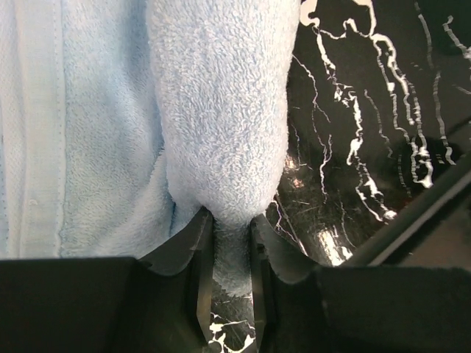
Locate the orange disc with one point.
I don't see any orange disc in this image.

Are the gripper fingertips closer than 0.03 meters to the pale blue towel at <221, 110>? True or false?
False

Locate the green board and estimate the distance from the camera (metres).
I don't see a green board.

